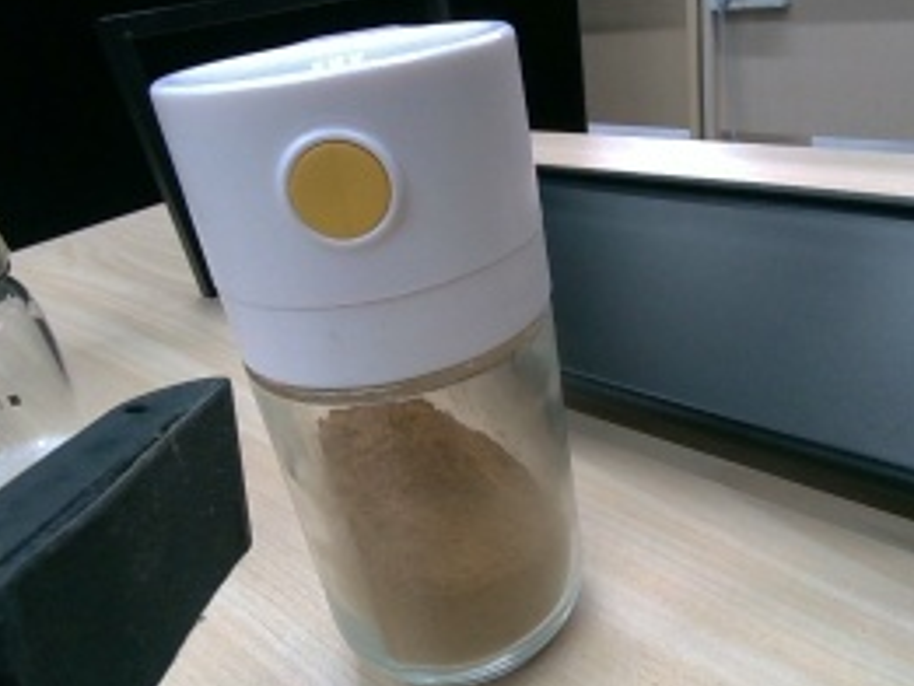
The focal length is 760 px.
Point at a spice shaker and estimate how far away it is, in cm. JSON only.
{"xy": [351, 152], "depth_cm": 10.2}
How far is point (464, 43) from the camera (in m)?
0.107
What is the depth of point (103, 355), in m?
0.346
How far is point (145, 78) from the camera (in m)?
0.338
